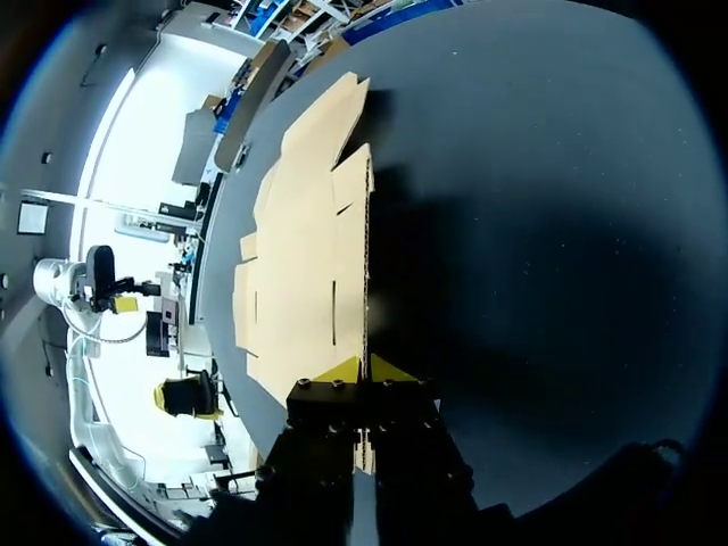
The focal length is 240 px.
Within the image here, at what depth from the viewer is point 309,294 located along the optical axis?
18.4cm

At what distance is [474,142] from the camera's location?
127mm

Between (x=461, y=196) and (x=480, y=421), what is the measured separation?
0.131m

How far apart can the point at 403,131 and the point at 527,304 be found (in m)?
0.158

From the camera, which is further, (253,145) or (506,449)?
(253,145)

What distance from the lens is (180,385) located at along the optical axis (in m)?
2.046

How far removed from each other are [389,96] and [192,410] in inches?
130.50

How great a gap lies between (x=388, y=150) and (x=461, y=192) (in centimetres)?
8.0

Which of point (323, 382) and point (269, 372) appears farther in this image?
point (269, 372)

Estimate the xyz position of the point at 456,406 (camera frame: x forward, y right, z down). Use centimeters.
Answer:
(11.3, 5.1, 7.5)

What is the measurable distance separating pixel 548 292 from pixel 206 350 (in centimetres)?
424.4

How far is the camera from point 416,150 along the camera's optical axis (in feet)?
0.520

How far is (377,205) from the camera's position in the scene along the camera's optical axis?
178 mm

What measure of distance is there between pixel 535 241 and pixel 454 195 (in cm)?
5.7

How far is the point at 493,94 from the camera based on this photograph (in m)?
0.117

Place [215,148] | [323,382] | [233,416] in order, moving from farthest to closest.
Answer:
1. [233,416]
2. [215,148]
3. [323,382]

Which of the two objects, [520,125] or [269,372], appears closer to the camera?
[520,125]

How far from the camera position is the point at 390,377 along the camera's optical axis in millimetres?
87

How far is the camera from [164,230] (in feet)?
3.543

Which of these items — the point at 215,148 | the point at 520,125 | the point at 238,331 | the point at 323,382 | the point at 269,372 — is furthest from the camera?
the point at 215,148

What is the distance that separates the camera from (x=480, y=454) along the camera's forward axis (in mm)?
95

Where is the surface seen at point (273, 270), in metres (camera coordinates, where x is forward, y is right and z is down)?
(0.240, -0.098, -0.003)

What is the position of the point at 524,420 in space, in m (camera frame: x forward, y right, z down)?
(0.085, 0.081, 0.075)
